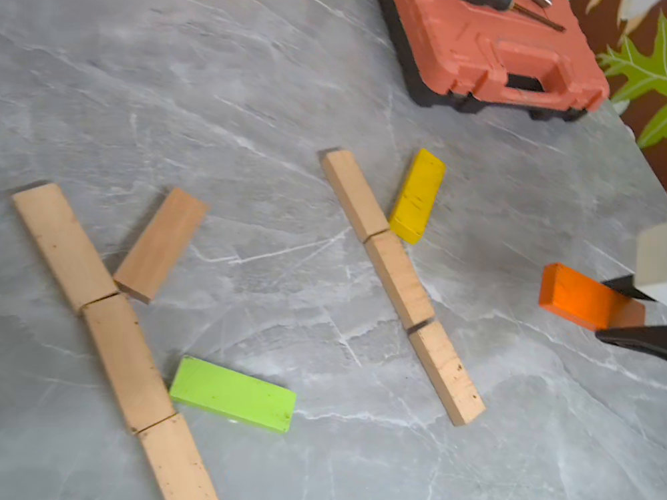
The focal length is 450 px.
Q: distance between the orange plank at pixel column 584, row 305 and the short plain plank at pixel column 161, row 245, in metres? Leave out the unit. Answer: 0.28
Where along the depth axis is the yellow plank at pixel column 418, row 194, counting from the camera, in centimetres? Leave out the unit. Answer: 41
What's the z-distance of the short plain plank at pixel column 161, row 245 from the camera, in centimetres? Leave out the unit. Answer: 30
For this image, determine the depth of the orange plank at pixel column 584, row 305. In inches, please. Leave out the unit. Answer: 12
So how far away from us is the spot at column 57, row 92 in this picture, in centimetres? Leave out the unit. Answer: 33
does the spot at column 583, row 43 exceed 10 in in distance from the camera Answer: Yep.
